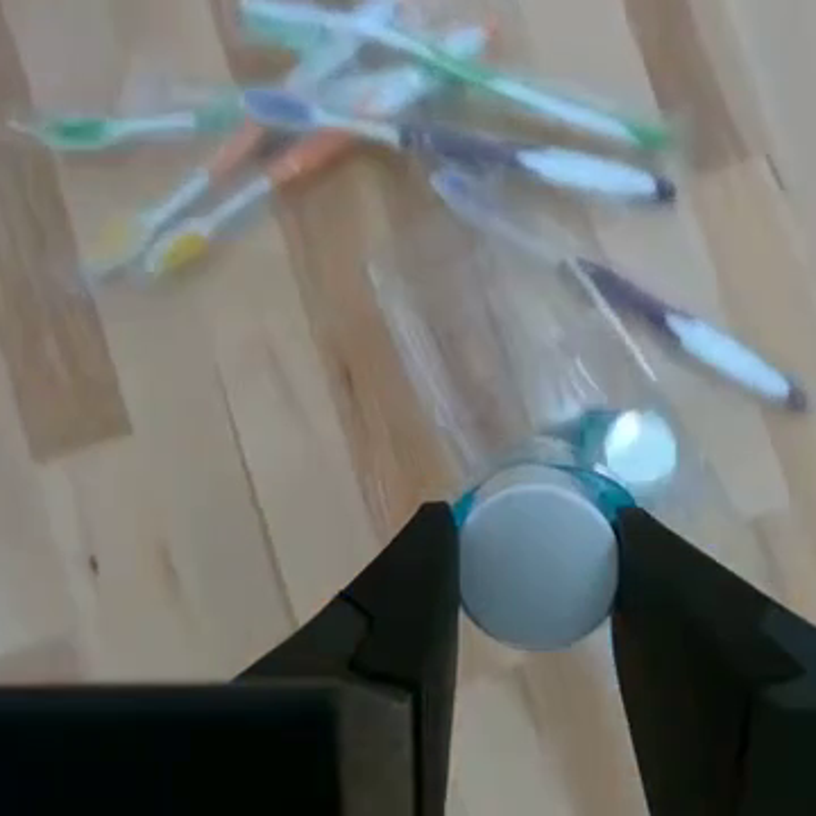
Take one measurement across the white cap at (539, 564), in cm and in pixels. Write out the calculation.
Actual size ~ 2.4 cm
Edge pixels: (539, 470), (539, 649)
Apparent size = 649 - 470 = 179 px
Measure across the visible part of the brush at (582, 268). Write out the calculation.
Actual size ~ 19.0 cm
Edge pixels: (433, 177), (808, 407)
Apparent size = sqrt((808 - 433)**2 + (407 - 177)**2) = 440 px
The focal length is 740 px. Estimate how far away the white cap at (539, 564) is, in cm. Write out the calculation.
Distance from the camera = focal length * actual size / apparent size = 740 * 2.4 / 179 = 9.9 cm
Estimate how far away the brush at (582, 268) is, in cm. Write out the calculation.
Distance from the camera = focal length * actual size / apparent size = 740 * 19.0 / 440 = 32.0 cm
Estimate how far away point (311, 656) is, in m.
0.063
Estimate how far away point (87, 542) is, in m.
0.319
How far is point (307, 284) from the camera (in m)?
0.322
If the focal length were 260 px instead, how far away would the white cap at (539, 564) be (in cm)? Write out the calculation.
Distance from the camera = focal length * actual size / apparent size = 260 * 2.4 / 179 = 3.5 cm
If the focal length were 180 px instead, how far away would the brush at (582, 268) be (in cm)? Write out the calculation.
Distance from the camera = focal length * actual size / apparent size = 180 * 19.0 / 440 = 7.8 cm
